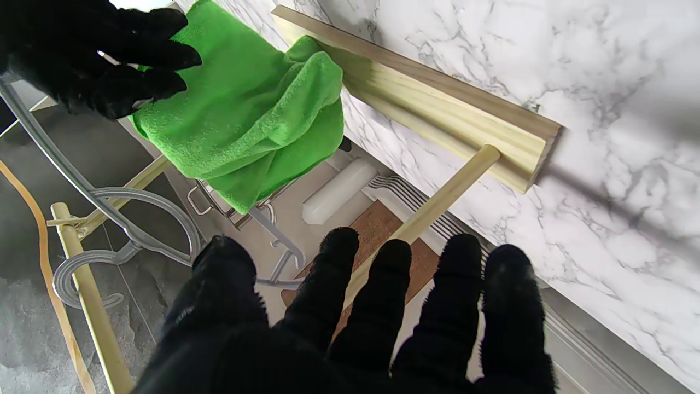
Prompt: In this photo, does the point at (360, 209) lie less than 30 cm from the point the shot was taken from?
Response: nope

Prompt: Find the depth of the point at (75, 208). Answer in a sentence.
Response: In camera coordinates, the point at (75, 208) has a depth of 72 cm.

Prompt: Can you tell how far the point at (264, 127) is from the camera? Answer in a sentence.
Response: In camera coordinates, the point at (264, 127) has a depth of 26 cm.

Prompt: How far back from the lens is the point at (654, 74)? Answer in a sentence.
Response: Along the camera's viewing axis, the point at (654, 74) is 13 cm out.

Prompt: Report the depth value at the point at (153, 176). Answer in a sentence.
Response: From where the picture was taken, the point at (153, 176) is about 36 cm away.

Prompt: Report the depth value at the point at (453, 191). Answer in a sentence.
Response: The picture puts the point at (453, 191) at a depth of 23 cm.

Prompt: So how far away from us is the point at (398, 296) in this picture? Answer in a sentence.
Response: Looking through the camera, the point at (398, 296) is about 12 cm away.

